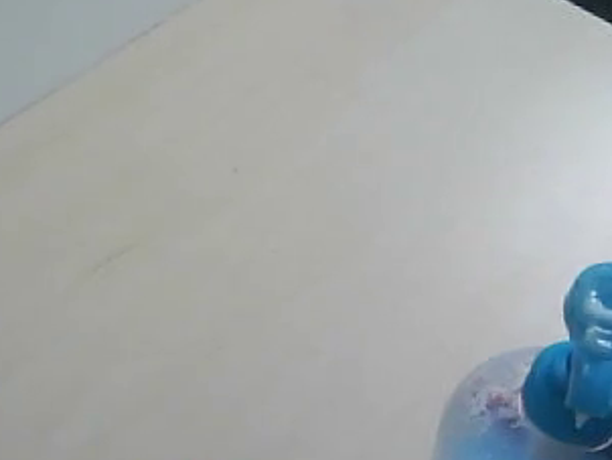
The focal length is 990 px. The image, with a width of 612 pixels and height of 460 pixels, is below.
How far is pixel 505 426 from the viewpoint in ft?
1.350

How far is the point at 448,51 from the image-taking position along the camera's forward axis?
32.29 inches

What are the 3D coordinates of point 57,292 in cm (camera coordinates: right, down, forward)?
(-15.5, 3.9, 61.1)

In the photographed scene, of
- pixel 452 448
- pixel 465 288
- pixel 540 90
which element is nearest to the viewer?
pixel 452 448

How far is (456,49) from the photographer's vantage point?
2.696ft

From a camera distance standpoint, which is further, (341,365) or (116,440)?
(341,365)

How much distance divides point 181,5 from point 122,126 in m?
0.138

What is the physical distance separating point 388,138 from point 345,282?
14.0 cm

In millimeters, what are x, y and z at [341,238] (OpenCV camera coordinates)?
(23, 6, 677)

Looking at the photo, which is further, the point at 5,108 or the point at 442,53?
the point at 442,53

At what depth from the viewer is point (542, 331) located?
0.651 m

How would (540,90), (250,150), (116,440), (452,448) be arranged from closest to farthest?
(452,448), (116,440), (250,150), (540,90)

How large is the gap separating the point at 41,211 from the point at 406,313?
0.248 meters

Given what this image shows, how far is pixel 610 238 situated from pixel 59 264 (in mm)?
374

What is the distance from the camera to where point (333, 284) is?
0.650m

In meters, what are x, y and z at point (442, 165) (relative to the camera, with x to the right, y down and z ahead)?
(0.097, -0.046, 0.737)

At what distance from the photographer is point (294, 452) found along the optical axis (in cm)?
56.6

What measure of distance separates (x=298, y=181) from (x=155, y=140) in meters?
0.107

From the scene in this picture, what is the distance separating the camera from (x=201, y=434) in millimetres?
564

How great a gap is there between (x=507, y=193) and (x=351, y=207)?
114 millimetres

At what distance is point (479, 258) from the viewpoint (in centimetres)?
68.4

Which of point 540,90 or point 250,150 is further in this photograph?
point 540,90

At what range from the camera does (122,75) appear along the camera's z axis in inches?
29.37
